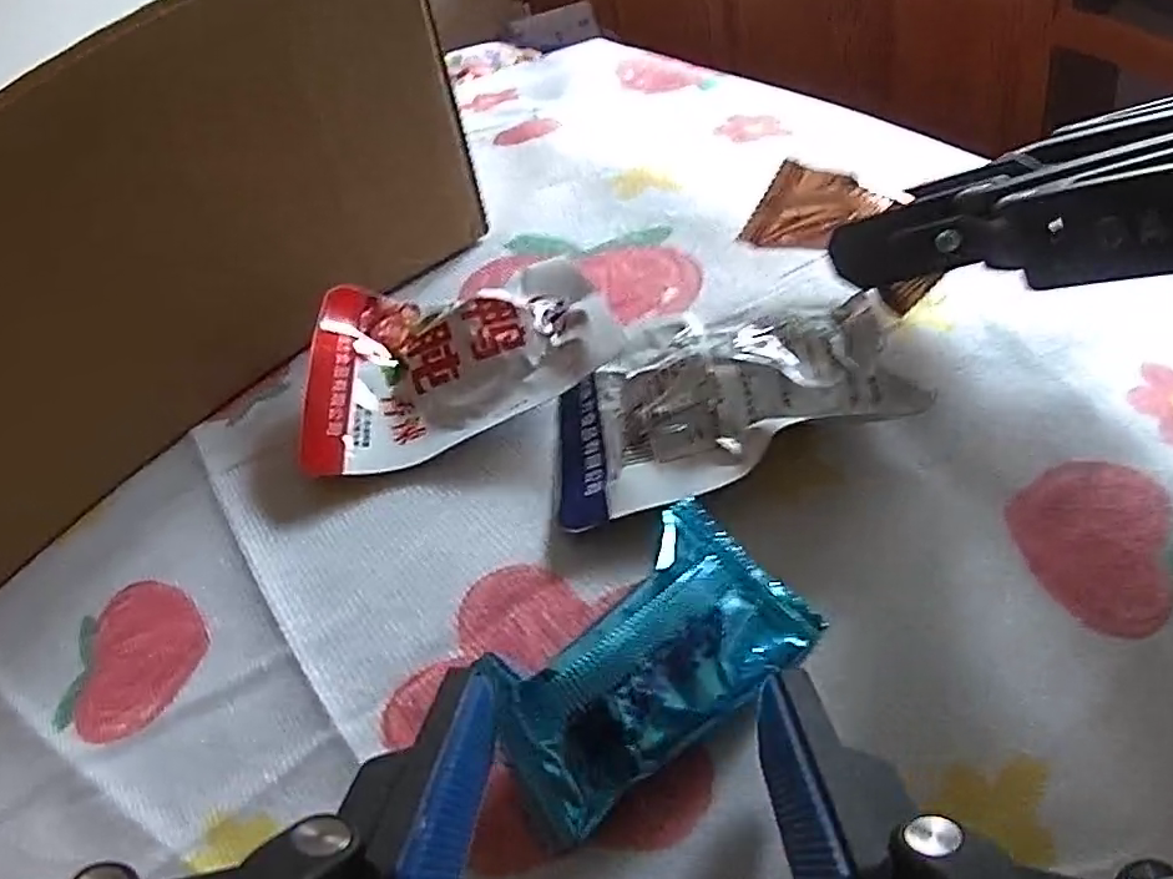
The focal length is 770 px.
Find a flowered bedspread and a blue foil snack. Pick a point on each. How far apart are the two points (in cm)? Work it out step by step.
Flowered bedspread: pixel (1067, 579), depth ≈ 14.3 cm
Blue foil snack: pixel (686, 652), depth ≈ 12.2 cm
Offset in the image plane ≈ 8.4 cm
Depth offset = 14.3 − 12.2 = 2.1 cm
Distance = √(offset in the image plane² + depth offset²) = √(8.4² + 2.1²) = 8.7 cm
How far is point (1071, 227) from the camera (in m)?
0.107
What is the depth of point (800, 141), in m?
0.291
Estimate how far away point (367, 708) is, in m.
0.147
